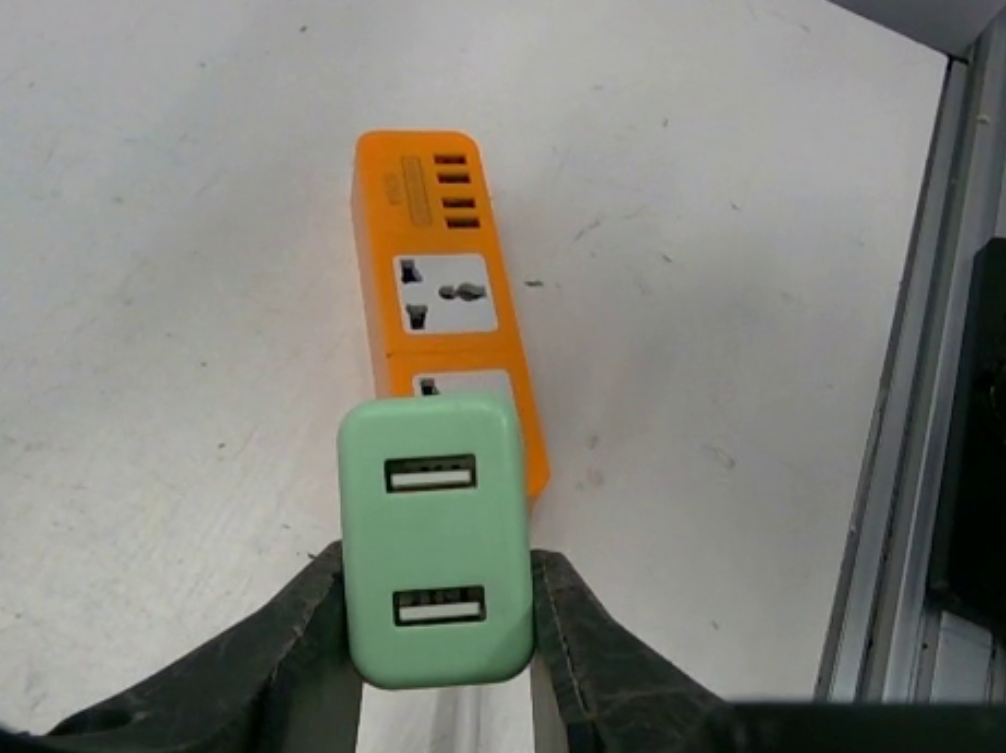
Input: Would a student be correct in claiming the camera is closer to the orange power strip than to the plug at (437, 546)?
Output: no
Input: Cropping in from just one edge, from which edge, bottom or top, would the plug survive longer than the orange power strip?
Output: top
